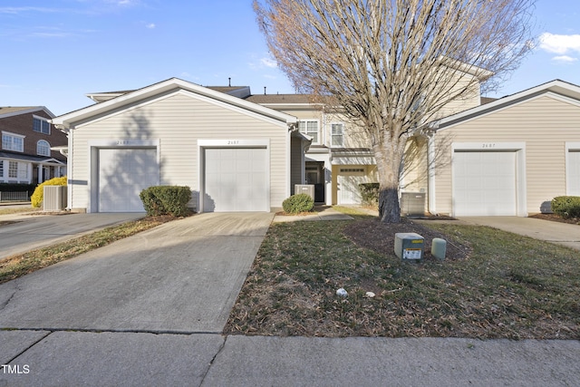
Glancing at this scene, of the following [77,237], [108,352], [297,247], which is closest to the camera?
[108,352]

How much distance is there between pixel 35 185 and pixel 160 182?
71.5ft

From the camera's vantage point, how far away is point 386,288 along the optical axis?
3.37 m

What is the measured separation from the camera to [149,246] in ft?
18.0

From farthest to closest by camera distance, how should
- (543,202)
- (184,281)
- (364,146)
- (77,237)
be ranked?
(364,146)
(543,202)
(77,237)
(184,281)

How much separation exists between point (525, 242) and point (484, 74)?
4.26 metres

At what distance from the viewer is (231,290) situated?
11.2 ft

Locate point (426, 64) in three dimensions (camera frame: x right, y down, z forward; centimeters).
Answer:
(311, -294, 586)

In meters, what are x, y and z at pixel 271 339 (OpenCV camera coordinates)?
(-0.17, 1.37, 2.42)

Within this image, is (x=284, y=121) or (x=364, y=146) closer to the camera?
(x=284, y=121)

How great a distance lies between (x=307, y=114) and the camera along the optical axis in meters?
16.0

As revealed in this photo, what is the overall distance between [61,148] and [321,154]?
12712 mm

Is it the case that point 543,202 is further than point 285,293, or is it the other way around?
point 543,202

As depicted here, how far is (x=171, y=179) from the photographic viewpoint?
1035cm

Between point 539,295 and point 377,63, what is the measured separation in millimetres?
5198

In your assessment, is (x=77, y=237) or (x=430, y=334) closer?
(x=430, y=334)

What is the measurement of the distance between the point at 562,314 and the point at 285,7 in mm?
7334

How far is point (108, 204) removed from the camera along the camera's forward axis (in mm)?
10562

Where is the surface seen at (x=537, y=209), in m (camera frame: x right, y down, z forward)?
(9.63, 0.63, 9.98)

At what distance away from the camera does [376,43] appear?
19.2ft

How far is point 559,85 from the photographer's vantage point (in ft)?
32.1

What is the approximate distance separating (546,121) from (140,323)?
568 inches

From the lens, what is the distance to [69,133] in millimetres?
10383
